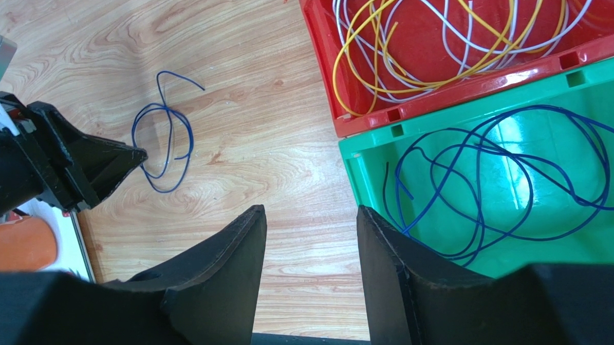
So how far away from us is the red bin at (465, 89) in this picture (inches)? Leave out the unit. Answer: 7.1
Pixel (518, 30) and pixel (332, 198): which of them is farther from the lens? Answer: pixel (332, 198)
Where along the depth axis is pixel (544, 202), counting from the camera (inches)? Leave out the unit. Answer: 9.3
